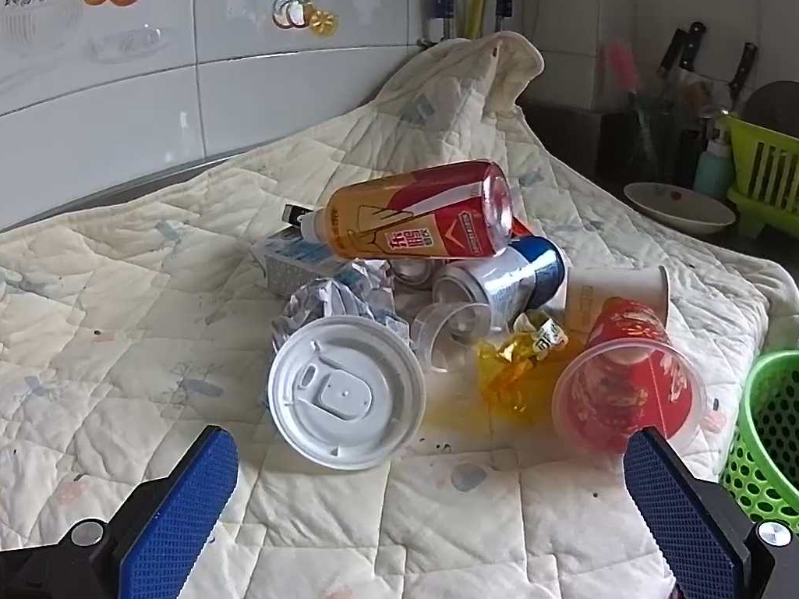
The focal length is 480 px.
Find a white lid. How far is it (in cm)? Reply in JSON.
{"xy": [347, 391], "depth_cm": 29.5}
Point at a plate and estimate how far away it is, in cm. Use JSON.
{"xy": [698, 205], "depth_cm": 69.9}
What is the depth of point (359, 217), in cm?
37.0
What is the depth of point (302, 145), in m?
0.533
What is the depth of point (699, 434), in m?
0.295
